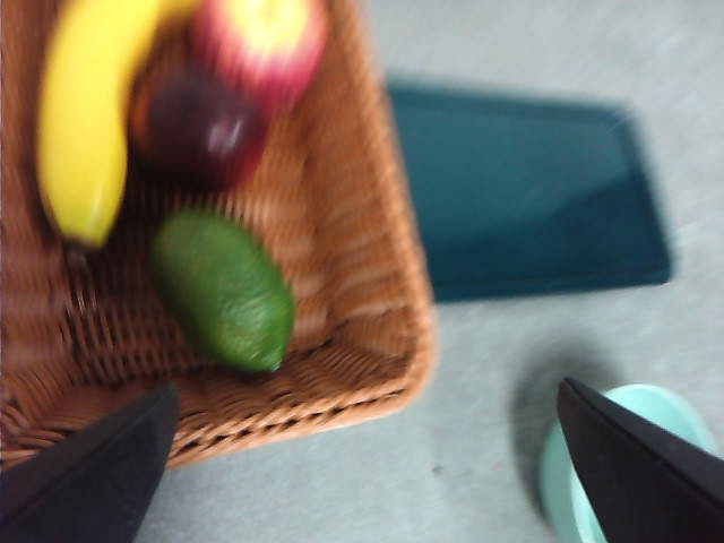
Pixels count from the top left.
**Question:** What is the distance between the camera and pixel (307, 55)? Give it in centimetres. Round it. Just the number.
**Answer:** 27

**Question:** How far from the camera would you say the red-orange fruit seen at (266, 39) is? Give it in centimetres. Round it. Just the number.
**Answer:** 26

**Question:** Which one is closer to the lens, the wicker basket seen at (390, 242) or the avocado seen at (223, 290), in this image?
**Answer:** avocado

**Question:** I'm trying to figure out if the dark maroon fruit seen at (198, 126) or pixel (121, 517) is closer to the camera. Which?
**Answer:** pixel (121, 517)

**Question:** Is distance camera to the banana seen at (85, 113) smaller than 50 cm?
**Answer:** yes

